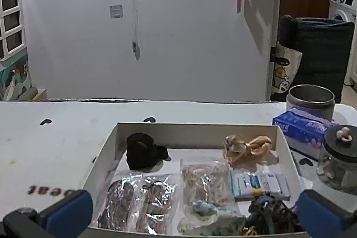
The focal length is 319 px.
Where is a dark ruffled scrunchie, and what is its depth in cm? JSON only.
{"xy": [269, 214], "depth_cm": 39.7}
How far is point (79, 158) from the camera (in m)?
0.602
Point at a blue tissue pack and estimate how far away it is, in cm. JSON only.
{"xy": [304, 127], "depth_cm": 59.7}
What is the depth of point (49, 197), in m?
0.497
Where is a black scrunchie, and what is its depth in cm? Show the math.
Pixel: (143, 150)
Opposite edges: (126, 152), (168, 152)
Span in pixels = 168 - 126 = 42 px
True span ≈ 7.9 cm
Distance from the camera = focal length · true span / span in pixels = 319 · 7.9 / 42 = 60.0 cm
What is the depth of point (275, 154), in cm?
61.0
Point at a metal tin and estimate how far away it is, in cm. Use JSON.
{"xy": [310, 99], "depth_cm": 74.3}
